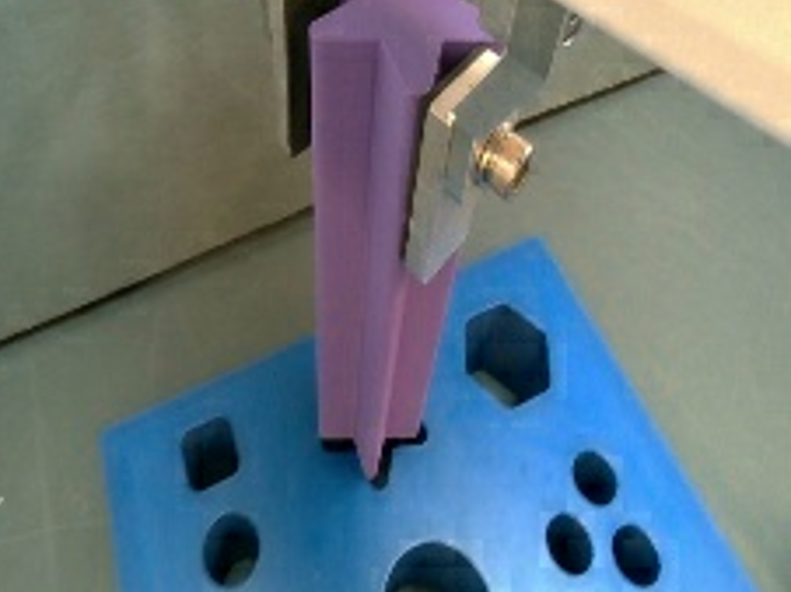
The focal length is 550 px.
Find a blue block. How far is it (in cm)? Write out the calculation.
Location: (593, 590)
Edge pixels: (110, 488), (687, 488)
Apparent size = 687 - 110 = 577 px
Actual size ~ 24.2 cm
Depth = focal length * actual size / apparent size = 550 * 24.2 / 577 = 23.1 cm
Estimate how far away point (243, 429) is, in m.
0.241
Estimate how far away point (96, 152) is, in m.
0.312
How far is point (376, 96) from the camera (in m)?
0.128
